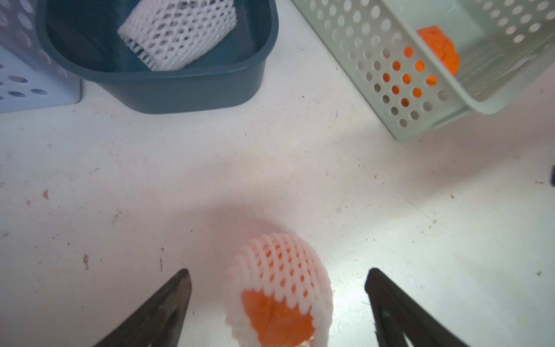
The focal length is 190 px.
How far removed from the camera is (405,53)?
0.164 m

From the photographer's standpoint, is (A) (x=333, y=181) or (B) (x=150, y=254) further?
(A) (x=333, y=181)

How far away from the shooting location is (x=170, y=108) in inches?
6.88

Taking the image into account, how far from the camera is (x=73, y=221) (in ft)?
0.517

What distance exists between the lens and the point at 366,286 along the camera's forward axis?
0.317 ft

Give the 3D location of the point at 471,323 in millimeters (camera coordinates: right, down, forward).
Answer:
(181, 135, 181)

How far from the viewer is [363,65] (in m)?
0.207

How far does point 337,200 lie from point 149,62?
20.9 cm

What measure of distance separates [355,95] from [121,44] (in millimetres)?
253

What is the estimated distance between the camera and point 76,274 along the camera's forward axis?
15.0 centimetres

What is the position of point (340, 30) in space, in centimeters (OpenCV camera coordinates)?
(6.6, -14.0, 20.7)

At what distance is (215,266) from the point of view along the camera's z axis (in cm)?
16.4

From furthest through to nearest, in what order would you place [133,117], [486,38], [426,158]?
[486,38]
[426,158]
[133,117]

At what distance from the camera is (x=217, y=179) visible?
0.181m

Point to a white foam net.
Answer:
(280, 289)

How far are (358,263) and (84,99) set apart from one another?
29.5 cm

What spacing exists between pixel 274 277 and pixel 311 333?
0.119 ft

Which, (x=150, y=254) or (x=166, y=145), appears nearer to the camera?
(x=150, y=254)
